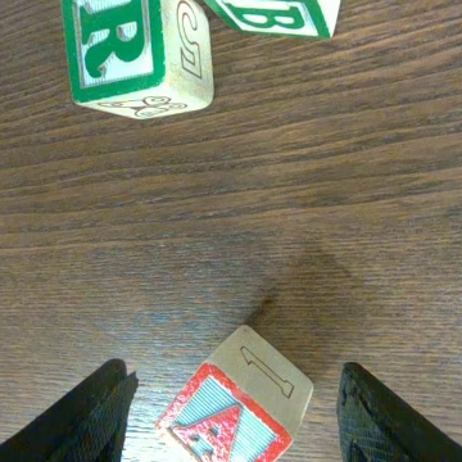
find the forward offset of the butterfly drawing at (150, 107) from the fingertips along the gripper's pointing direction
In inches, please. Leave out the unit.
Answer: 2.3
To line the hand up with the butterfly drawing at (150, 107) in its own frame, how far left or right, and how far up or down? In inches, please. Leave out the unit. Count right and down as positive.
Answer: (-1.0, -2.1)
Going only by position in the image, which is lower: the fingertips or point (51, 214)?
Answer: the fingertips
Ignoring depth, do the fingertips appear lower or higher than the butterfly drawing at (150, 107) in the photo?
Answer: lower
